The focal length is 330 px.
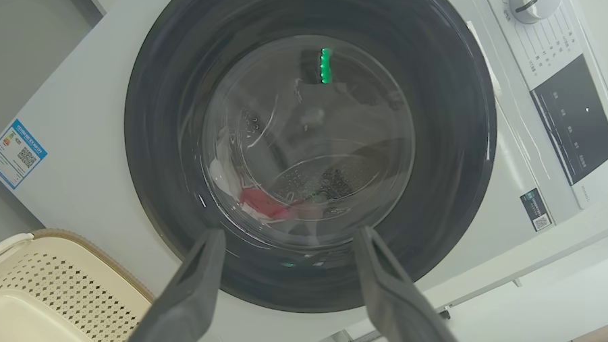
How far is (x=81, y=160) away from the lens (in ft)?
1.506

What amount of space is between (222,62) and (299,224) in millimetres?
238

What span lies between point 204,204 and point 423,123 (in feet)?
0.990

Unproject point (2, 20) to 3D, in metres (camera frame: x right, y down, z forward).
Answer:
(-0.597, -0.302, 0.621)

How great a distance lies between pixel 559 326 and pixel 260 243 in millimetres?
3472

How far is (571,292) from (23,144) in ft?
11.786

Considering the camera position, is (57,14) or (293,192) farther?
(57,14)

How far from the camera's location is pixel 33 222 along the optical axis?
49.2cm

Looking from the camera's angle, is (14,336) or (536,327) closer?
(14,336)

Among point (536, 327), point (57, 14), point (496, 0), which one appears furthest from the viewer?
point (536, 327)

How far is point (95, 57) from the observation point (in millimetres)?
397

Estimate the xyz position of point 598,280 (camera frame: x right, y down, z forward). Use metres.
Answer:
(2.386, 0.889, 2.654)

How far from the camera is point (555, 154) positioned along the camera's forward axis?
0.425 metres

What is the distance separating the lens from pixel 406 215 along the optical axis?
0.449 meters

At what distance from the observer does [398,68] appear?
0.395 meters

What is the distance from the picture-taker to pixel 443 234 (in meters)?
0.429

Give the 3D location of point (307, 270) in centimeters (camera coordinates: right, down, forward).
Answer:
(0.5, 14.1, 46.2)

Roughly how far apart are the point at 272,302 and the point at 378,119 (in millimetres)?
287

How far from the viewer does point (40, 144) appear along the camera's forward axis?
1.460 feet

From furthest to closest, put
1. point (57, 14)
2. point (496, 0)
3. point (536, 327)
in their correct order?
1. point (536, 327)
2. point (57, 14)
3. point (496, 0)

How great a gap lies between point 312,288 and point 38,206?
445mm

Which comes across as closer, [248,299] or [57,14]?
[248,299]

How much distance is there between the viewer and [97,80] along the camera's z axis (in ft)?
1.343
